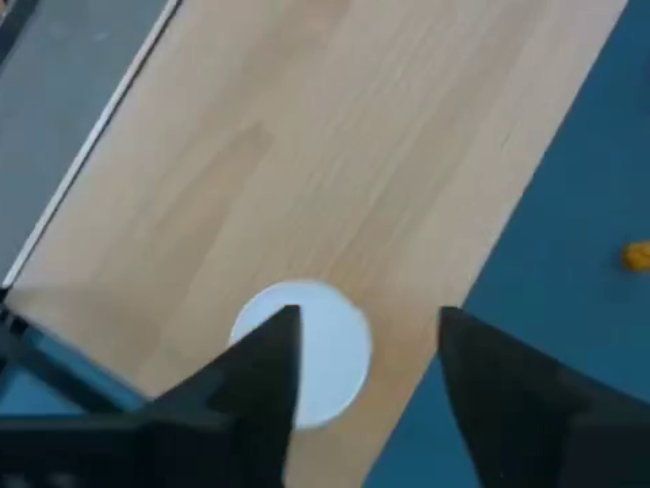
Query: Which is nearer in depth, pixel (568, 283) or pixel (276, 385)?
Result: pixel (276, 385)
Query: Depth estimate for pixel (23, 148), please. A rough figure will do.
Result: 1.29 metres
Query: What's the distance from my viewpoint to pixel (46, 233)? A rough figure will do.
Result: 0.22 metres
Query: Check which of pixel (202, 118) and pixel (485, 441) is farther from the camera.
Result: pixel (202, 118)
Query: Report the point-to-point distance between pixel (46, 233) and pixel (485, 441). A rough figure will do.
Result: 0.23 metres
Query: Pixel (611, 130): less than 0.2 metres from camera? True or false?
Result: false
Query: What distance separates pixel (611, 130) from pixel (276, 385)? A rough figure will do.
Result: 0.37 metres
